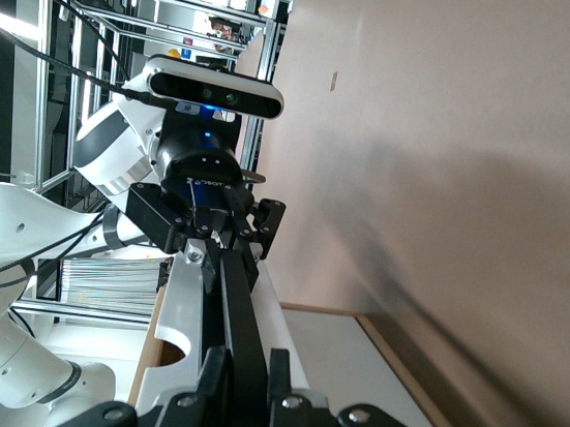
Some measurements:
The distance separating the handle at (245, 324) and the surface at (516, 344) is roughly 6 in.
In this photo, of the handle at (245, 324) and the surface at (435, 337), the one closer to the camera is the handle at (245, 324).
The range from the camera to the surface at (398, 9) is 18 in.
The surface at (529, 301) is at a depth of 9 in.
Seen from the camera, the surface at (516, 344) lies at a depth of 9 in.
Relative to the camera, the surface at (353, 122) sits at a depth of 21 in.
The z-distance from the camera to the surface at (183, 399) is 5 in.
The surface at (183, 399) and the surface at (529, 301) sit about 8 in from each other.
